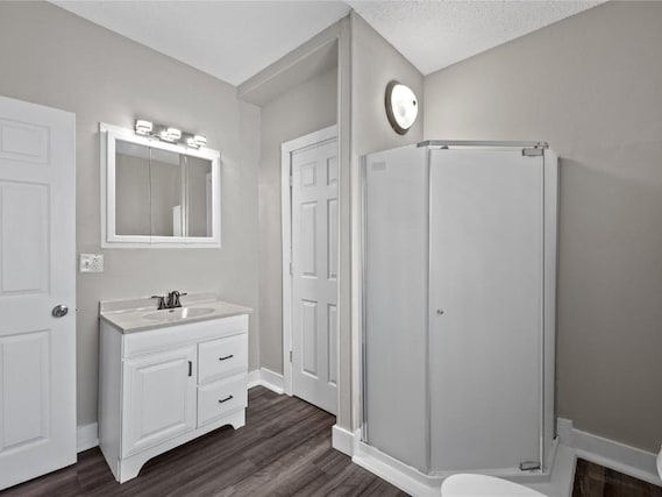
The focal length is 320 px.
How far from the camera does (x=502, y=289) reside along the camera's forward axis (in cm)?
170

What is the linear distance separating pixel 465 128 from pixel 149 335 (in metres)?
2.61

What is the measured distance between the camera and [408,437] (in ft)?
5.81

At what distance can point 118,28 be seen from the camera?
2089 millimetres

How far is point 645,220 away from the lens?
183 centimetres

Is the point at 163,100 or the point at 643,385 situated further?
the point at 163,100

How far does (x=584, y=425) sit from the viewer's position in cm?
200

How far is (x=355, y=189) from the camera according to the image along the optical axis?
2.00 m

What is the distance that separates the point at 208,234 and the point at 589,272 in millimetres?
2648

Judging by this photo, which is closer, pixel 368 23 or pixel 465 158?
pixel 465 158

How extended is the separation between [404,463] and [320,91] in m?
2.58

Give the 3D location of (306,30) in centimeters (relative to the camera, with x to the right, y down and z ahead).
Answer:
(-16, -146, 215)

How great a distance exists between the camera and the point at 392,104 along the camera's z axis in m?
2.26

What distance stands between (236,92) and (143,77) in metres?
0.76

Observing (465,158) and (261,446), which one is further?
(261,446)

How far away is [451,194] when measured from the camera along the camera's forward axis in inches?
66.8

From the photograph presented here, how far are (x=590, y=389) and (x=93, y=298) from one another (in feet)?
10.3

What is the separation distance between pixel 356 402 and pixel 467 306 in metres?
0.90

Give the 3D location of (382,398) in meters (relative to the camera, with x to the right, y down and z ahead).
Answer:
(0.30, 0.88, 1.90)

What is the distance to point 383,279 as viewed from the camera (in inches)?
74.6

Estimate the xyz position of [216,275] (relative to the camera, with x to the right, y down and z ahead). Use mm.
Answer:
(-945, 221, 2652)
